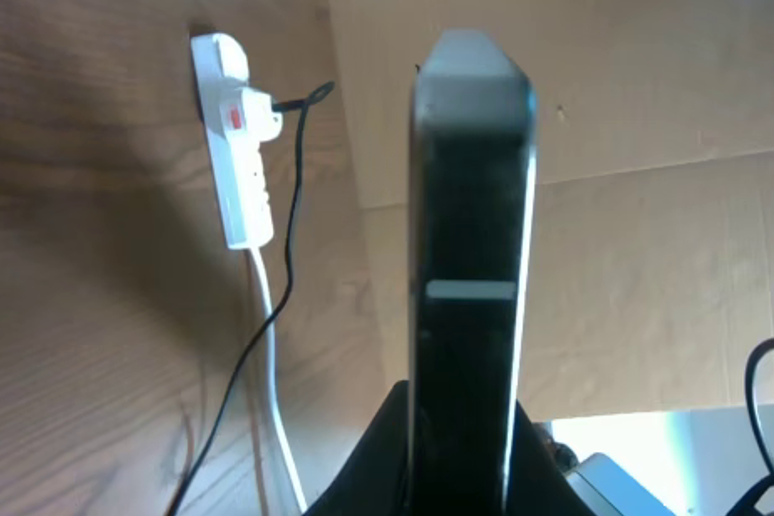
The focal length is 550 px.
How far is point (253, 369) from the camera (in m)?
0.55
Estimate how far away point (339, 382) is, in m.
0.77
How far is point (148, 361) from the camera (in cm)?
40.2
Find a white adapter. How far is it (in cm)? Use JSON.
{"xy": [242, 123], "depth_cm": 49.5}
